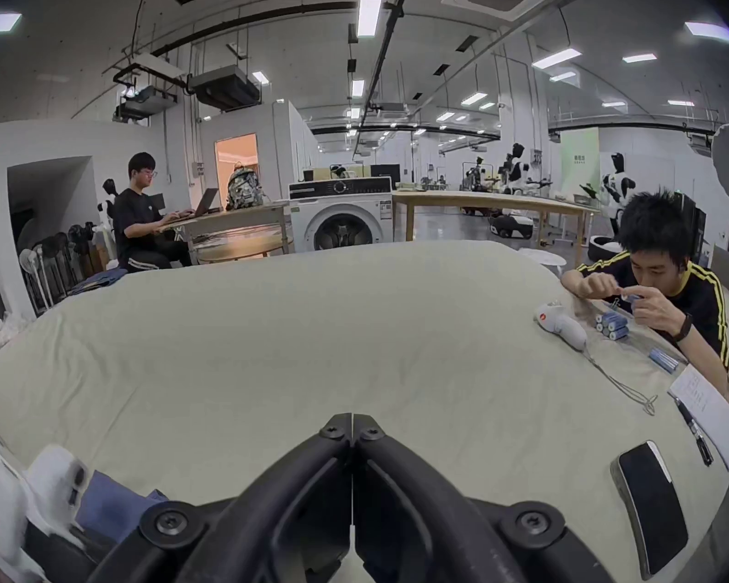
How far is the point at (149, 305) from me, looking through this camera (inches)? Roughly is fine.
23 in.
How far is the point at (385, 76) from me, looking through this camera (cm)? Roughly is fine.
659 cm.
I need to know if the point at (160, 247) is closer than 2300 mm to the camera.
Yep.
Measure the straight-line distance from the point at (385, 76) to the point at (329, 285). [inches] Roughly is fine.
360 in.
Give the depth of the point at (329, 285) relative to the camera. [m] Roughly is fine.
0.66 m.
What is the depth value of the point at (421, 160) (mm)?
7413 mm.
